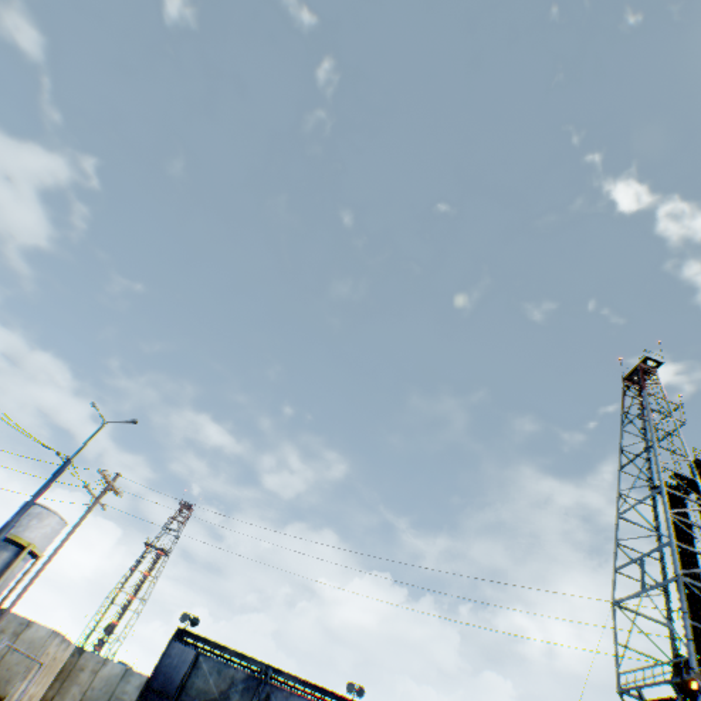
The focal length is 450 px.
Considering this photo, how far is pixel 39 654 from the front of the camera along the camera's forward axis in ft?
68.4

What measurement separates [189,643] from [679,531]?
106 ft

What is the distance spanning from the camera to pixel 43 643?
69.6 ft

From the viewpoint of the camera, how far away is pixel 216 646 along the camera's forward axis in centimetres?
2521

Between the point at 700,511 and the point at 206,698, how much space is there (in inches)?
1242

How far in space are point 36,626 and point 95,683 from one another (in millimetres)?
4560

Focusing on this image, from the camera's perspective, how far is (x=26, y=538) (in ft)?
130

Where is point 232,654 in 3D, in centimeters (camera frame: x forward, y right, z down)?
(2505, -649, 1729)

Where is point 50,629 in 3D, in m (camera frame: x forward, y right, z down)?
(21.61, -13.95, 13.31)

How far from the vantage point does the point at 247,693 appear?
23762mm

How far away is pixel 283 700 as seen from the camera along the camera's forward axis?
78.0 feet

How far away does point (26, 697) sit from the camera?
20.9 m

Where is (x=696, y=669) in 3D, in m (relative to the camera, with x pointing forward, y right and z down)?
(19.61, 16.38, 15.19)

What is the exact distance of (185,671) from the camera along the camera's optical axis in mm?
23872

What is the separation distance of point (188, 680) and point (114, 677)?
11.9 ft

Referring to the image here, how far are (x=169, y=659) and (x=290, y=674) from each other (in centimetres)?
656

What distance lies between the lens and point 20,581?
1575 inches
